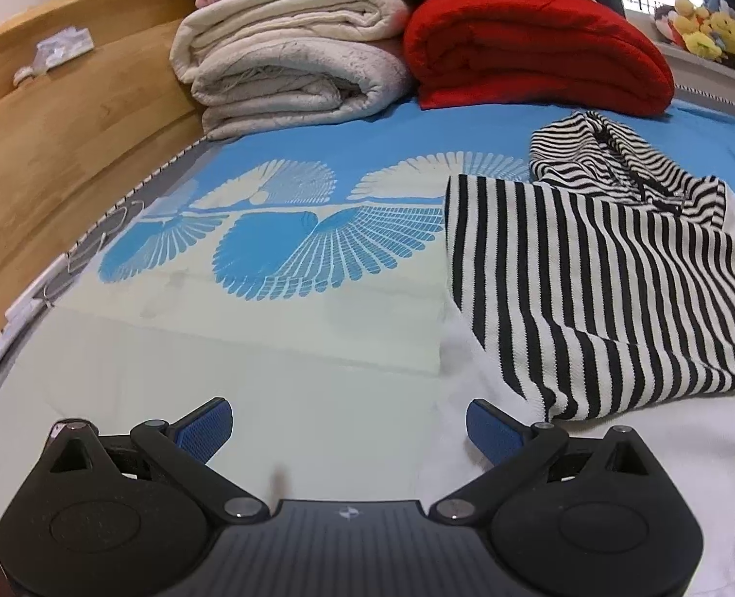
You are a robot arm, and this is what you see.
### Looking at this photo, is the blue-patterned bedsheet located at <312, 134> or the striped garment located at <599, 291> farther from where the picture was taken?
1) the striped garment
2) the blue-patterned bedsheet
2)

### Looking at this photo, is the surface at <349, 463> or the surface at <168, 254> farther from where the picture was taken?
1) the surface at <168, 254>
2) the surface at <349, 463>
1)

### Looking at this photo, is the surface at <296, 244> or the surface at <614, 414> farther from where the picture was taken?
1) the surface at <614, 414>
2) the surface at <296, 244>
2)

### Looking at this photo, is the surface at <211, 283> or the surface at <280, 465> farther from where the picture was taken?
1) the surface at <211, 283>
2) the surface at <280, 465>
1)

